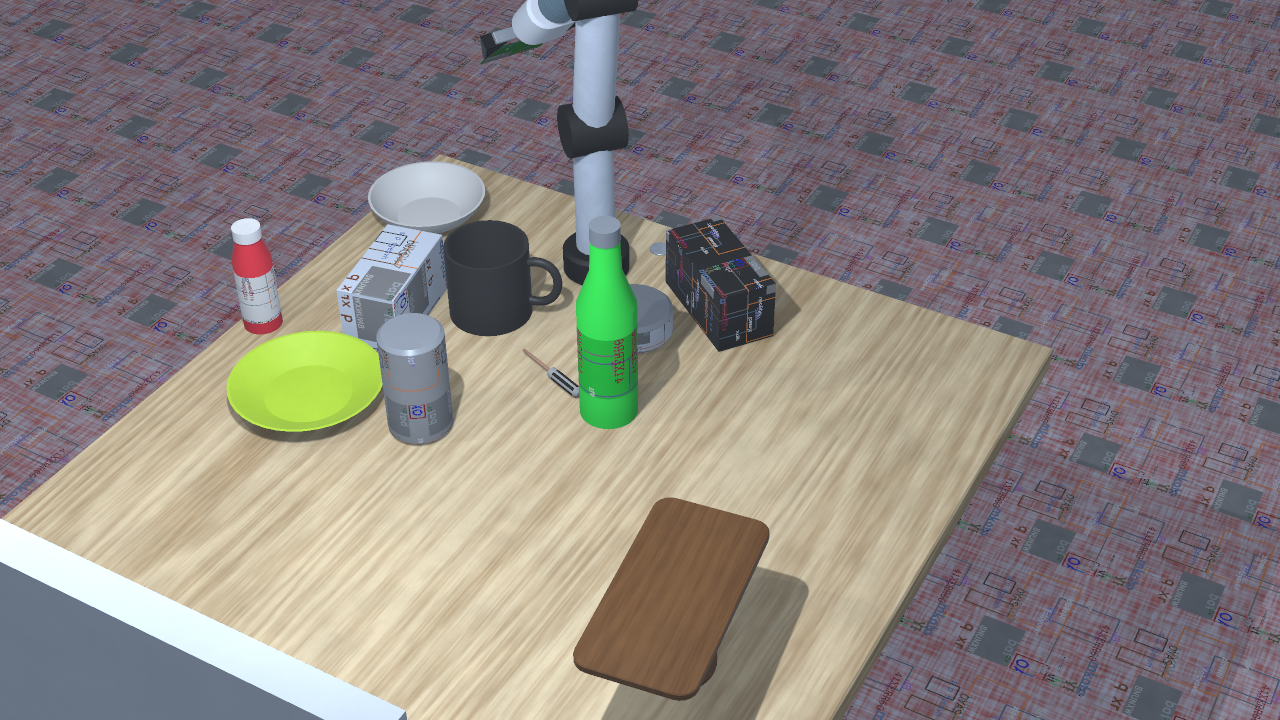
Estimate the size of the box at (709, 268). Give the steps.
True size ≈ 15.6 cm
Endpoints: (678, 227), (762, 338)
Apparent size = √((762 - 678)² + (338 - 227)²) = 139 px
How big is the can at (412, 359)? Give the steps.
True size ≈ 13.3 cm
Endpoints: (408, 313), (421, 443)
Apparent size = √((421 - 408)² + (443 - 313)²) = 131 px
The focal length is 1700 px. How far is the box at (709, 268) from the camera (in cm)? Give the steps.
Depth = focal length · true size / apparent size = 1700 · 15.6 / 139 = 190.8 cm
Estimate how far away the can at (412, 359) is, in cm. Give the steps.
Depth = focal length · true size / apparent size = 1700 · 13.3 / 131 = 172.6 cm
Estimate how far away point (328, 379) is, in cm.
178.2
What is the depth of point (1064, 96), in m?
3.488
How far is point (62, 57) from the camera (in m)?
3.638
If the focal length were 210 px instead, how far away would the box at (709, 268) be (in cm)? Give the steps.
Depth = focal length · true size / apparent size = 210 · 15.6 / 139 = 23.6 cm
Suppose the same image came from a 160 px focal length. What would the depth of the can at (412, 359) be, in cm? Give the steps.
Depth = focal length · true size / apparent size = 160 · 13.3 / 131 = 16.2 cm
